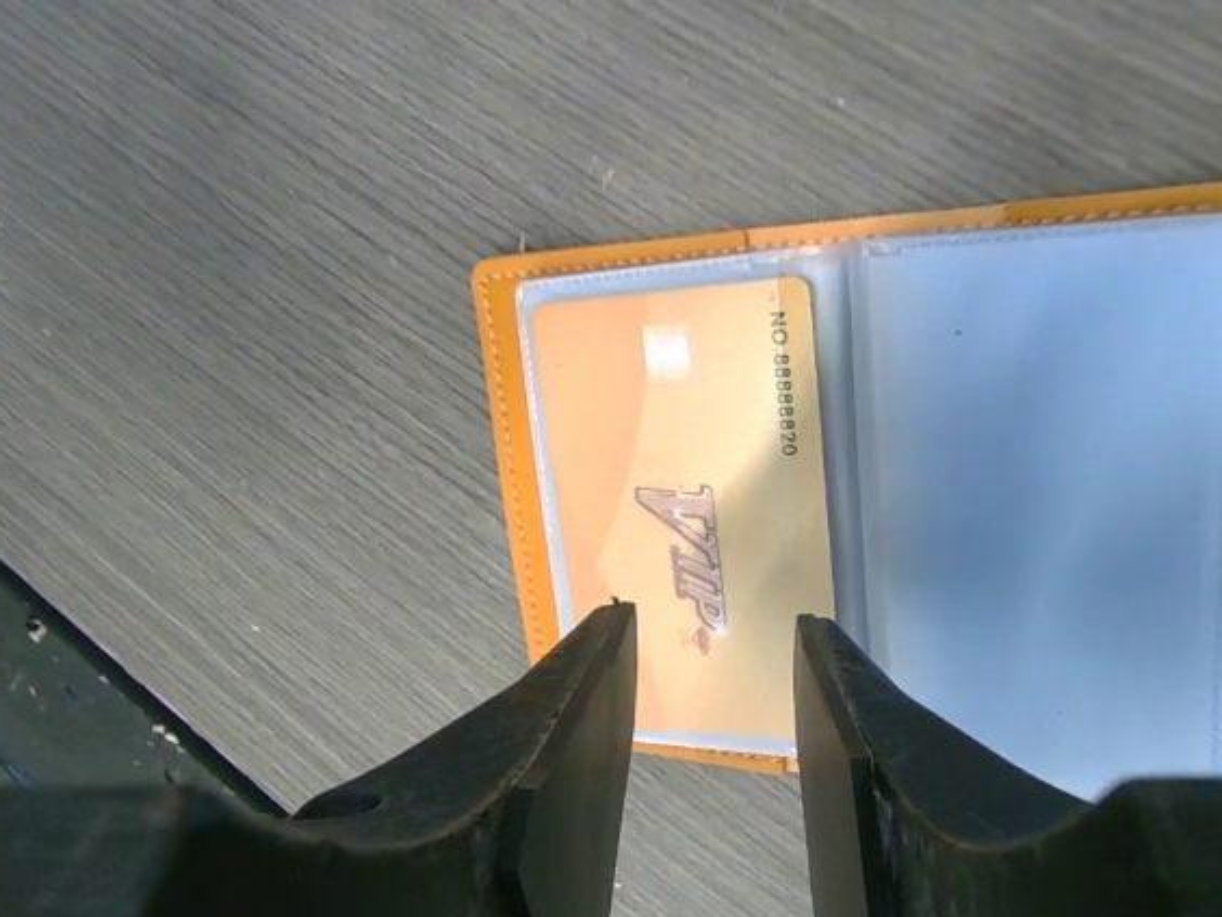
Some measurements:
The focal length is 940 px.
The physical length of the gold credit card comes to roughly 0.087 metres.
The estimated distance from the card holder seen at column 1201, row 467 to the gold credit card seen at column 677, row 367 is 0.087 metres.
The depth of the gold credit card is 0.169 metres.
